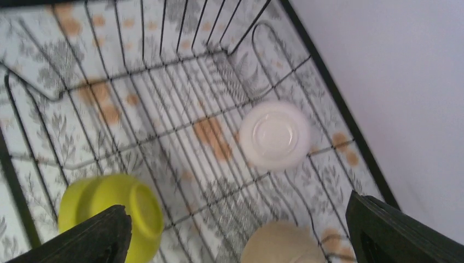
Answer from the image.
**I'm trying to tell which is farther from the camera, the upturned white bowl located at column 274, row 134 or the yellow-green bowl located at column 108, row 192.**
upturned white bowl

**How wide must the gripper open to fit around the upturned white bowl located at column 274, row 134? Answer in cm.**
9.9

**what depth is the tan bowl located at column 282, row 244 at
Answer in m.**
0.283

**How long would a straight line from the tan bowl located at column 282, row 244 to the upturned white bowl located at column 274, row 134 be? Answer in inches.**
5.4

